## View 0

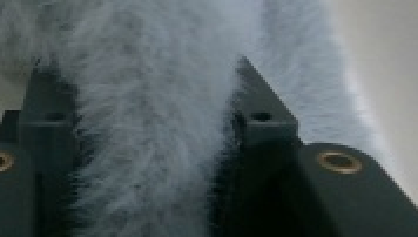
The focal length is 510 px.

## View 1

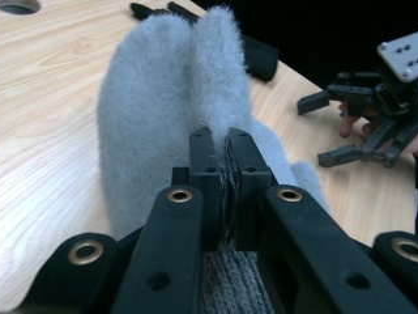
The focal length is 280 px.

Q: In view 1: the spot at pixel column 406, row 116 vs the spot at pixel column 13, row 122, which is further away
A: The spot at pixel column 406, row 116
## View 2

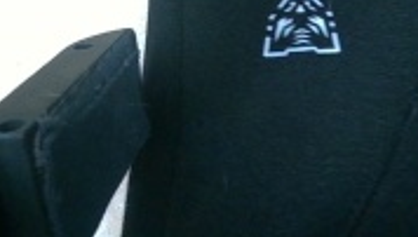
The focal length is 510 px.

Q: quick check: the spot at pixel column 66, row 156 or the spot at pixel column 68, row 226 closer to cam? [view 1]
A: The spot at pixel column 68, row 226
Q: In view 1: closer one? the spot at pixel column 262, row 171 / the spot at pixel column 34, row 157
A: The spot at pixel column 262, row 171
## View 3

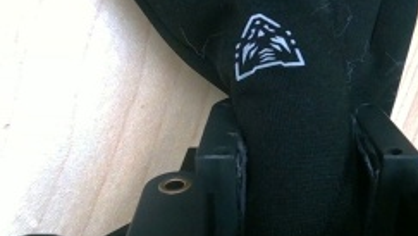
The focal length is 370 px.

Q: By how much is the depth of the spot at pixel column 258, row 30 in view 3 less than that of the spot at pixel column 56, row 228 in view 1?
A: 3.9 in
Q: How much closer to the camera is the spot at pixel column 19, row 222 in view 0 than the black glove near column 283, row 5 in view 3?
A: 1.3 in
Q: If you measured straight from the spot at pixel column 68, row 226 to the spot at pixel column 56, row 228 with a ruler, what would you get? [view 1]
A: 0.3 in
